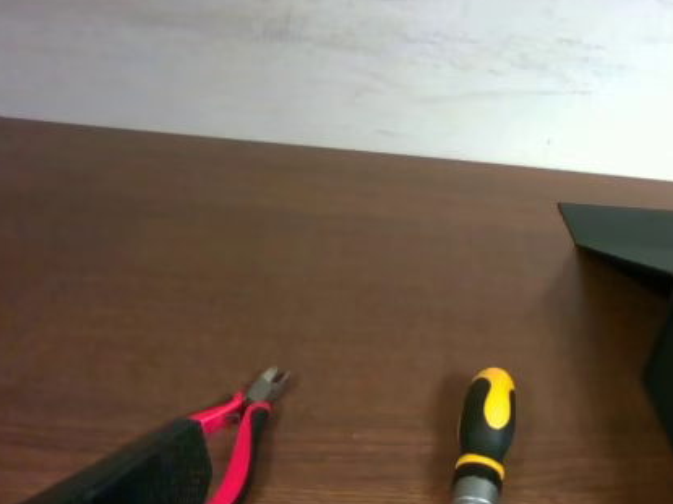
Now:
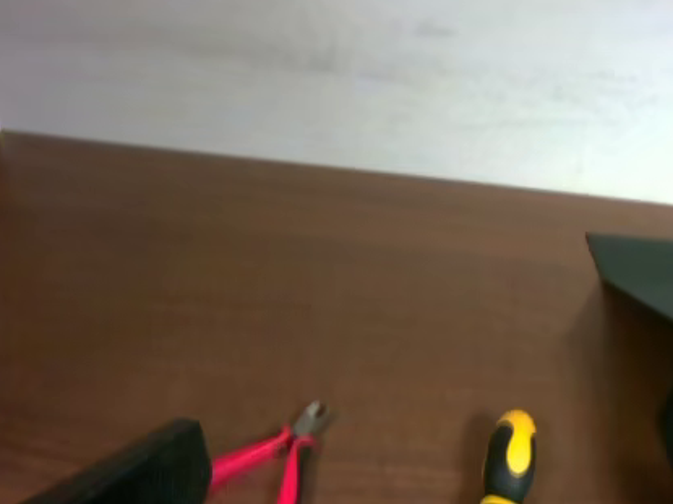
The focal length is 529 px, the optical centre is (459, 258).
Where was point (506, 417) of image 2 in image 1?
[482, 374]
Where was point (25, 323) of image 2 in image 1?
out of view
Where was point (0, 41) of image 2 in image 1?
out of view
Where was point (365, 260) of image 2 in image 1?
[327, 230]
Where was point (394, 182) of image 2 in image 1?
[358, 158]
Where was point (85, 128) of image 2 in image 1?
[20, 107]
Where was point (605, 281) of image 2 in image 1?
[579, 245]
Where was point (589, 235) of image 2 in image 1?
[561, 205]
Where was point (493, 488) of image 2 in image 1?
[471, 446]
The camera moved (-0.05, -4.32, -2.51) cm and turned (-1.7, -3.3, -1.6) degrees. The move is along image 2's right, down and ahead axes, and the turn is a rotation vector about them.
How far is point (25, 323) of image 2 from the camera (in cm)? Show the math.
In image 1: out of view, so can't triangulate
Depth by eye ≈ 38.6 cm
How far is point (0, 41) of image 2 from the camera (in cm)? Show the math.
In image 1: out of view, so can't triangulate
Depth by eye ≈ 56.9 cm
